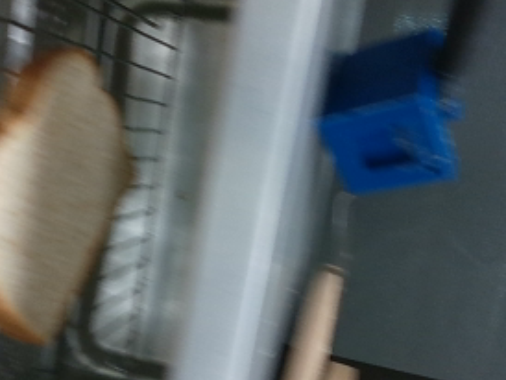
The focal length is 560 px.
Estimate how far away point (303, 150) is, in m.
0.206
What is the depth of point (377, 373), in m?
0.349
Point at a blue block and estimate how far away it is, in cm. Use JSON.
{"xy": [386, 133], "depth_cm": 20.6}
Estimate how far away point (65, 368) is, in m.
0.415
